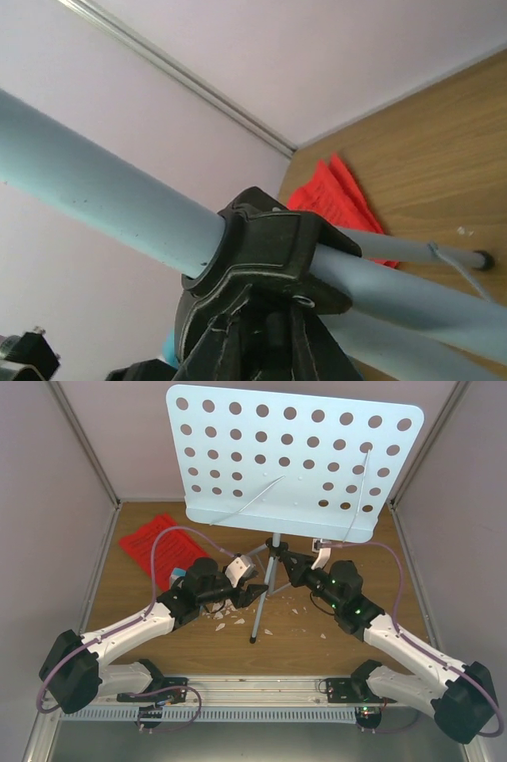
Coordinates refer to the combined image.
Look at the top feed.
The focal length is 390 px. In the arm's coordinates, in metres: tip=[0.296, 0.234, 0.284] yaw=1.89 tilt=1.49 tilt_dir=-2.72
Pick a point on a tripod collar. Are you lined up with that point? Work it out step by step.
Tripod collar: pixel (272, 248)
Going straight down, the gripper lands at: (266, 333)
Gap right in the image ≈ 0.017 m
Gap up in the image ≈ 0.008 m
Image right, in the arm's axes = (cos(yaw), sin(yaw)) = (cos(1.89), sin(1.89)) = (-0.314, 0.949)
Image up, in the arm's axes = (-sin(yaw), cos(yaw)) = (-0.949, -0.314)
Move = gap right × image right + gap up × image up = 0.017 × (-0.314, 0.949) + 0.008 × (-0.949, -0.314) = (-0.013, 0.014) m
Target = tip + move = (0.296, 0.234) + (-0.013, 0.014) = (0.283, 0.248) m
Distance to move = √((-0.013)² + 0.014²) = 0.019 m
Lined up (within 0.02 m)? 0.019 < 0.02, so yes
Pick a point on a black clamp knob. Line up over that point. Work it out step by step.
Black clamp knob: pixel (265, 353)
Going straight down, the gripper lands at: (266, 333)
Gap right in the image ≈ 0.003 m
Gap up in the image ≈ -0.007 m
Image right, in the arm's axes = (cos(yaw), sin(yaw)) = (cos(1.89), sin(1.89)) = (-0.314, 0.949)
Image up, in the arm's axes = (-sin(yaw), cos(yaw)) = (-0.949, -0.314)
Move = gap right × image right + gap up × image up = 0.003 × (-0.314, 0.949) + (-0.007) × (-0.949, -0.314) = (0.006, 0.005) m
Target = tip + move = (0.296, 0.234) + (0.006, 0.005) = (0.302, 0.239) m
Distance to move = √(0.006² + 0.005²) = 0.008 m
Lined up already (within 0.02 m)? 0.008 < 0.02, so yes
